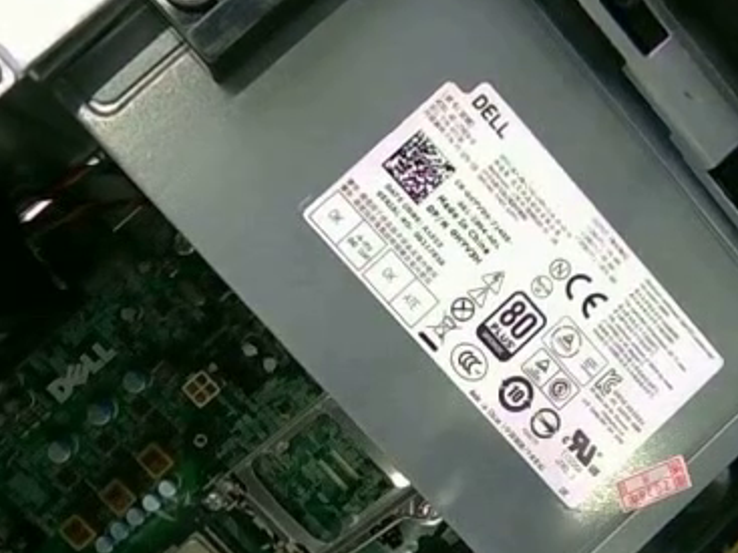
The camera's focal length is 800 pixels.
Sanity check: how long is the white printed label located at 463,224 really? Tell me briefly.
Roughly 0.077m at its longest.

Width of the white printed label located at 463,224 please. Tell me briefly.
roughly 0.042m

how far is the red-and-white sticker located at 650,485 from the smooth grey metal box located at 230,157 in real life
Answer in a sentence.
That's roughly 0.103m.

